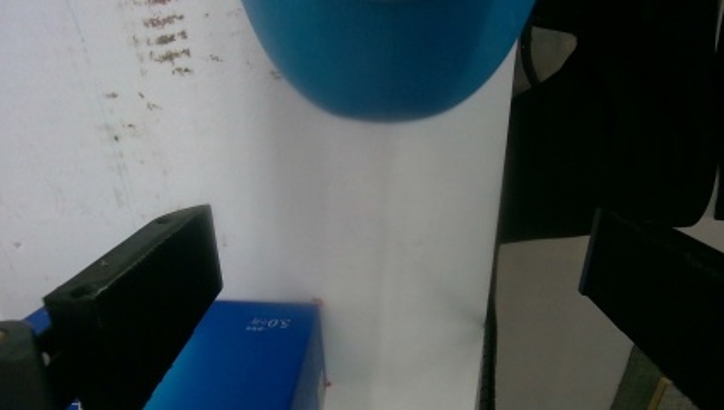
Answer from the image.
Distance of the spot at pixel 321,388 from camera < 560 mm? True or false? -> true
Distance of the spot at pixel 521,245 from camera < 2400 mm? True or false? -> true
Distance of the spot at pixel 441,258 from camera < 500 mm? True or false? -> true
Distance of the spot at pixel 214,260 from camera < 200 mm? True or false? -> true
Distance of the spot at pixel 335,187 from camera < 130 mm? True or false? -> false
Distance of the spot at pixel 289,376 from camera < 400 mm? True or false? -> true
